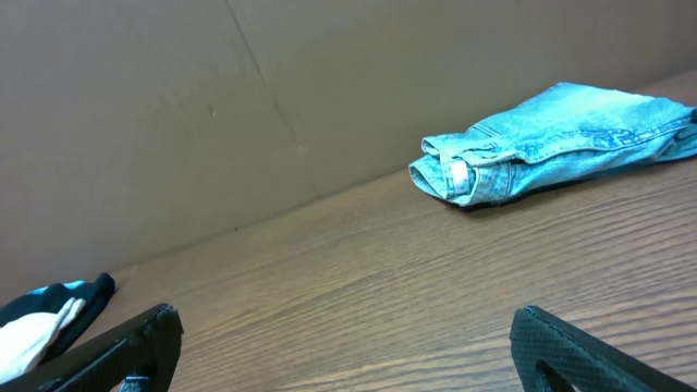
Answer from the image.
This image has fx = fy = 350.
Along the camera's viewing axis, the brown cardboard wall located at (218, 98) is 56.1 centimeters out.
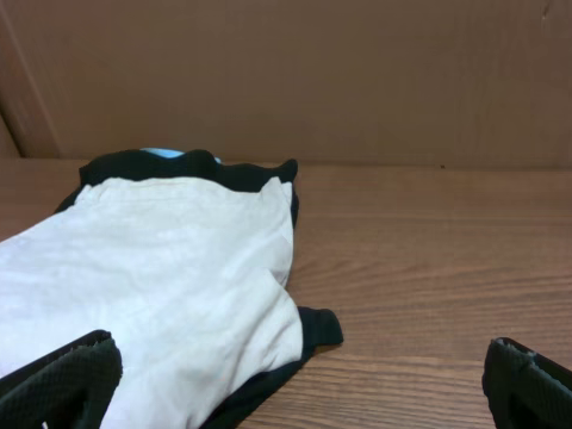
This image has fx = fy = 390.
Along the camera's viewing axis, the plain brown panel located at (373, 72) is 52.4 centimeters out.
